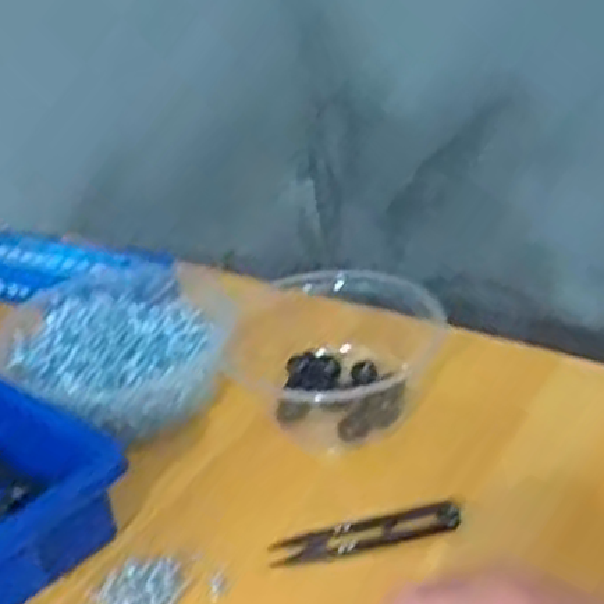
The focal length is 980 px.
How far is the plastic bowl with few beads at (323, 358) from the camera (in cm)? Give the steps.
Edges: (227, 350), (439, 350)
True size ≈ 13.3 cm
Apparent size = 439 − 227 = 212 px
Distance from the camera = focal length × true size / apparent size = 980 × 13.3 / 212 = 61.5 cm
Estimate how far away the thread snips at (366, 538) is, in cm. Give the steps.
Edges: (273, 561), (462, 516)
True size ≈ 10.4 cm
Apparent size = √((462 − 273)² + (561 − 516)²) = 194 px
Distance from the camera = focal length × true size / apparent size = 980 × 10.4 / 194 = 52.5 cm
